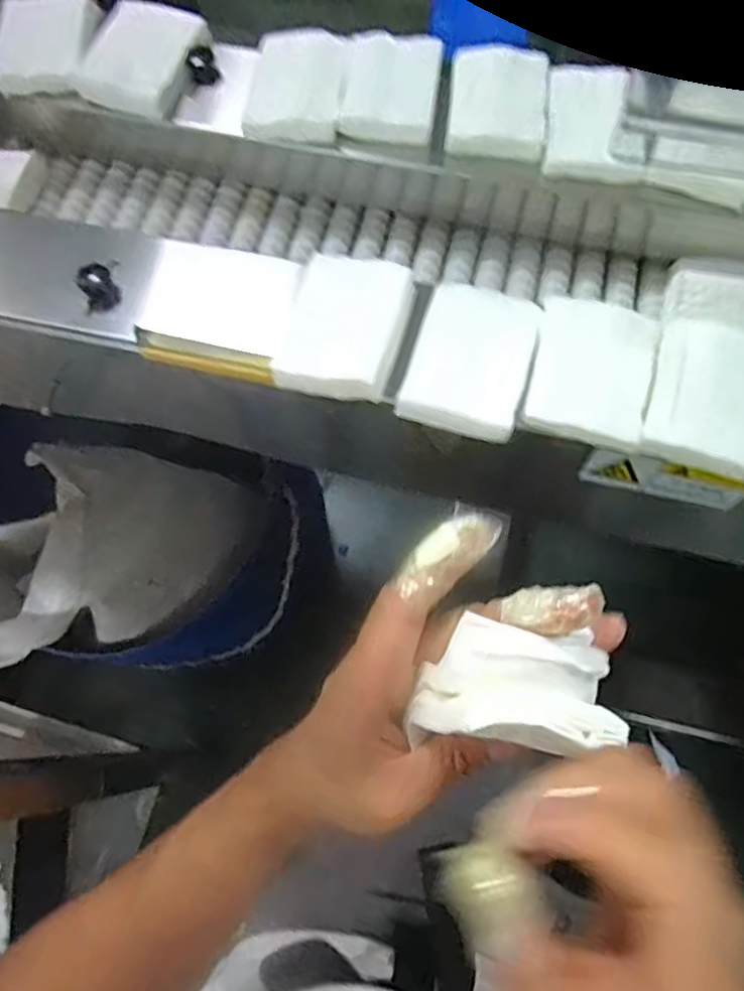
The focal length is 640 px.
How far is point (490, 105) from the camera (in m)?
0.49
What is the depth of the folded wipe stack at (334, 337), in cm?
42.3
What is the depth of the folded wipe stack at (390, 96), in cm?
50.7
